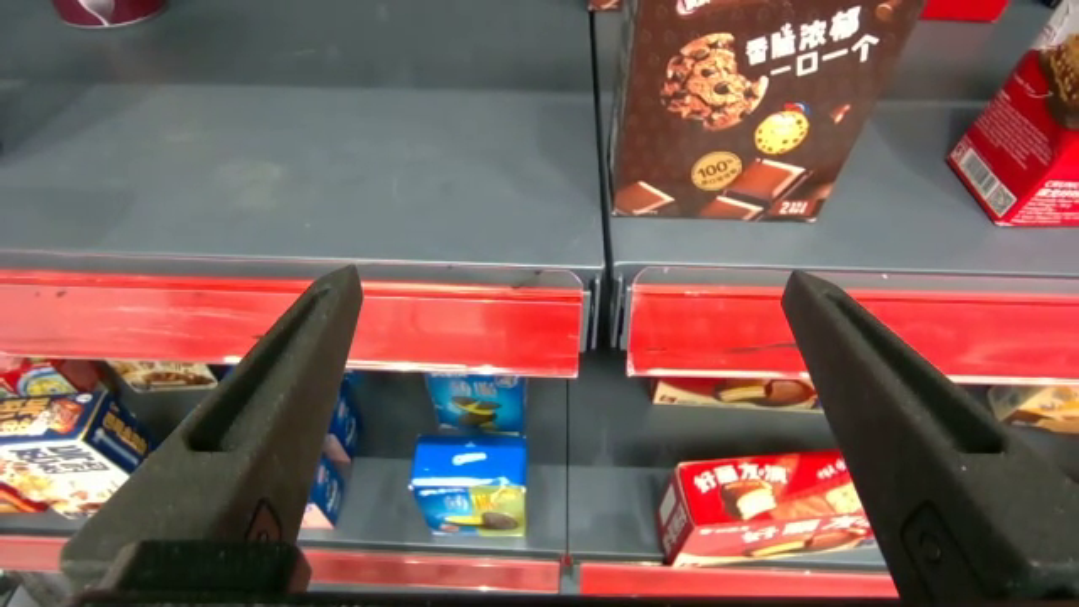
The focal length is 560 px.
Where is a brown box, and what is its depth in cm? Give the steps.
Position in the image: (754, 75)
Edges: (616, 110), (870, 110)
Apparent span = 870 - 616 = 254 px
True span ≈ 9.0 cm
Distance = focal length · true span / apparent span = 560 · 9.0 / 254 = 19.8 cm
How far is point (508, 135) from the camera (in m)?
0.279
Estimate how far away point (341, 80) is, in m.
0.313
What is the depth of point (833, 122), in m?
0.200
